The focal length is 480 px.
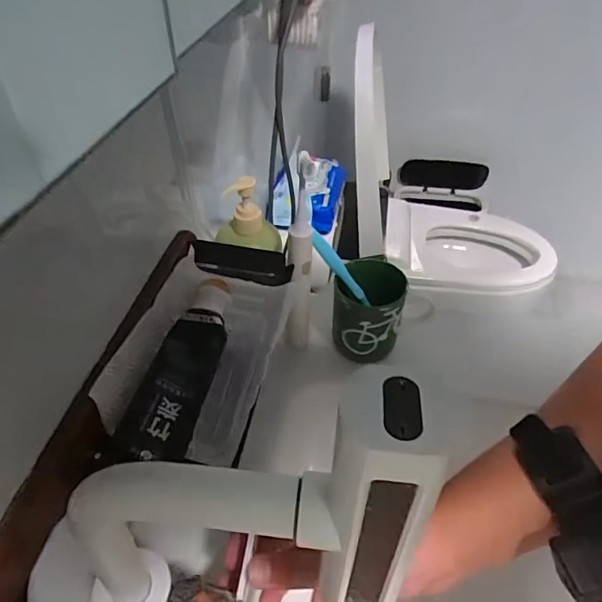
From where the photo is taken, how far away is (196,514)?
7.58 inches

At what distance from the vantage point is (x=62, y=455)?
342 millimetres

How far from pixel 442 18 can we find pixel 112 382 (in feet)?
3.616

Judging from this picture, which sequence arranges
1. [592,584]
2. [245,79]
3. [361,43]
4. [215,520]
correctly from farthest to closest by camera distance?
[361,43] → [245,79] → [592,584] → [215,520]

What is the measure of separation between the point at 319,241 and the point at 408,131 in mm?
1136

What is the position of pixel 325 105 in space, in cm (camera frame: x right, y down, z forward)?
(7.4, -60.0, 148.0)

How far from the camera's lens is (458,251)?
5.042 ft

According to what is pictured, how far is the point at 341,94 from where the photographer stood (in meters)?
1.453

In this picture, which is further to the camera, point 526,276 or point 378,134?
point 378,134

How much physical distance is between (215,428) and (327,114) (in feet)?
4.422

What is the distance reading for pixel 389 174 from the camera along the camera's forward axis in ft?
5.291

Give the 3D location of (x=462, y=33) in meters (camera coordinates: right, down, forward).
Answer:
(0.406, -0.670, 1.206)

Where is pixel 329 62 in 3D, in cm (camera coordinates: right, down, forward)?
(7.8, -64.8, 130.7)

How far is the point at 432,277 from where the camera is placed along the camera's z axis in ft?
4.167

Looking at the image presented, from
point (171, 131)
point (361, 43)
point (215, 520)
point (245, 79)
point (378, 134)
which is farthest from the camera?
point (378, 134)

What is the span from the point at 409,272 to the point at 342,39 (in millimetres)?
615

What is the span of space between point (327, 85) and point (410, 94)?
242 mm

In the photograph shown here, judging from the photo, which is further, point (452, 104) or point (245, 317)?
point (452, 104)

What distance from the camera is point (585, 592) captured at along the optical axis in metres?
0.260

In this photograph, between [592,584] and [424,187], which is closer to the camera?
[592,584]

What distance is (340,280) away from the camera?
53.4 centimetres

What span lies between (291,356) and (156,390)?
0.803 ft

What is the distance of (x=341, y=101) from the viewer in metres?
1.481
